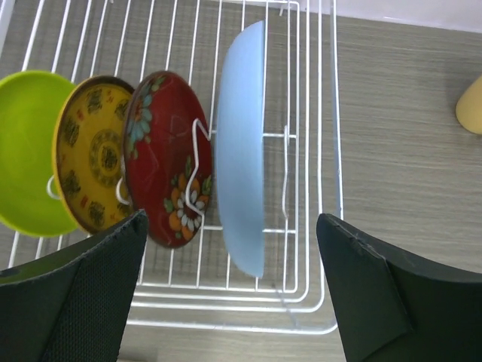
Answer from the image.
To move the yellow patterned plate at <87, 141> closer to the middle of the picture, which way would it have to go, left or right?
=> right
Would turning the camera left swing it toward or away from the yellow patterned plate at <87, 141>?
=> toward
